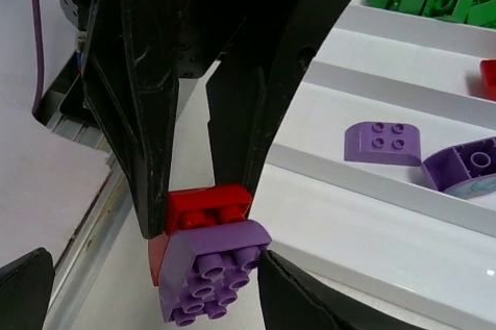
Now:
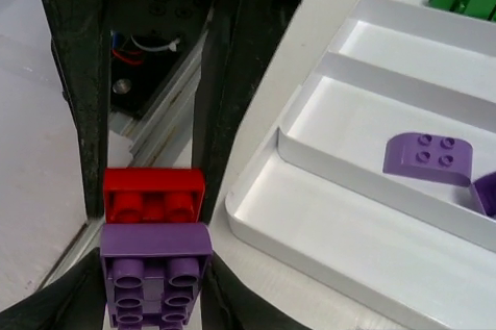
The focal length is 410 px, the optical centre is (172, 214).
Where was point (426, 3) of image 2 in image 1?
[364, 3]
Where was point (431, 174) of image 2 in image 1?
[387, 158]
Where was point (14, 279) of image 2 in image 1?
hidden
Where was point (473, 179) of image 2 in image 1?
[423, 159]
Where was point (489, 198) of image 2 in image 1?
[438, 174]
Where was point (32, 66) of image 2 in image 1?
out of view
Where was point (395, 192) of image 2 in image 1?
[357, 177]
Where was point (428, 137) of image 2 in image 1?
[381, 125]
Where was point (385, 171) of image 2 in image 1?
[345, 159]
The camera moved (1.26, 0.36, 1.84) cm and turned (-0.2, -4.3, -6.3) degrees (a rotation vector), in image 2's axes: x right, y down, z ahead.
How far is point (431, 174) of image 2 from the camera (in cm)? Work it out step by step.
Match in image 1: (387, 158)
Lens distortion: small
Without the rotation = (387, 158) rotated by (0.2, 4.3, 6.3) degrees = (433, 181)
Disparity in y = 181 - 174 = 7 px, too small to triangulate
Estimated depth ~ 32.1 cm
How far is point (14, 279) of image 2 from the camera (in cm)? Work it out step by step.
Match in image 1: hidden, so can't triangulate
Estimated depth ~ 37.1 cm
